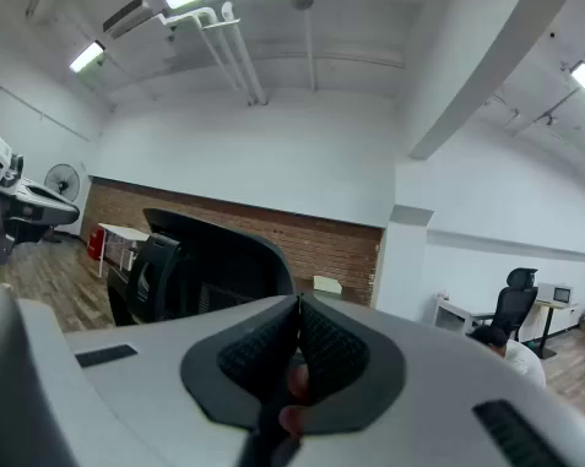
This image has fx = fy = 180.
camera depth of the spot at pixel (142, 131): 2.51 m
lens-to-spot at pixel (231, 63) distance: 1.54 m
farther of the spot at pixel (167, 135) and the spot at pixel (423, 210): the spot at pixel (167, 135)
lens-to-spot at pixel (196, 98) distance: 2.37 m
range to the spot at pixel (323, 128): 2.00 m
the spot at pixel (184, 196) depth from viewpoint: 2.34 m
true distance the spot at pixel (142, 131) to the spot at pixel (231, 63): 2.20 m
